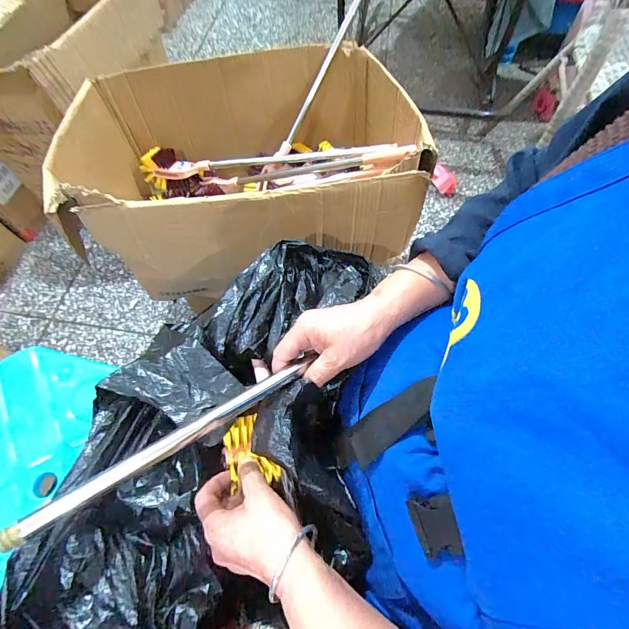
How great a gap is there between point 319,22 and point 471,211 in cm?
172.7

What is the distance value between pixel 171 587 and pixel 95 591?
7.7 centimetres

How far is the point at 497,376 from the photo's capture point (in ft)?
0.559

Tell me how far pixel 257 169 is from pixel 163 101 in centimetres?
22.2

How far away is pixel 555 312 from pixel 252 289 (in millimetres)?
313

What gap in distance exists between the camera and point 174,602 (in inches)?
11.98

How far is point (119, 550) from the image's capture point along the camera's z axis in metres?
0.345

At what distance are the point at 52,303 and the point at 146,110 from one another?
1.852ft

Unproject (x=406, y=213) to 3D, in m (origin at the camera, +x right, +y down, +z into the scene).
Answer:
(0.149, -0.164, 0.579)

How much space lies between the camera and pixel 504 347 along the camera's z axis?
0.173 meters

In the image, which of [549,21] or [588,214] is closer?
[588,214]

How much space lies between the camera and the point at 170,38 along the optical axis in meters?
1.355

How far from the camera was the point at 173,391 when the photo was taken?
0.367 meters

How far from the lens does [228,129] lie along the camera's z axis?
2.789ft

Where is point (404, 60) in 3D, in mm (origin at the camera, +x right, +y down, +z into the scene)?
(388, -1098, 1538)

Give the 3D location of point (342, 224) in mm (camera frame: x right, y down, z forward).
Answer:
(45, -144, 570)

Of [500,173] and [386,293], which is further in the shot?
[500,173]

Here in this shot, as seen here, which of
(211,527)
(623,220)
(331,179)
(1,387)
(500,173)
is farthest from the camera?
(500,173)

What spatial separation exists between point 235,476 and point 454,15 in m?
2.062

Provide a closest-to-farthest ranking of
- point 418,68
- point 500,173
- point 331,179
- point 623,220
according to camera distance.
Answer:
1. point 623,220
2. point 331,179
3. point 500,173
4. point 418,68

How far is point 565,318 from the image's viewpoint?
152 mm

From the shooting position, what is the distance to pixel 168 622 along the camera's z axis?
0.293m

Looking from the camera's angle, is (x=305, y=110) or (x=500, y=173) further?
(x=500, y=173)
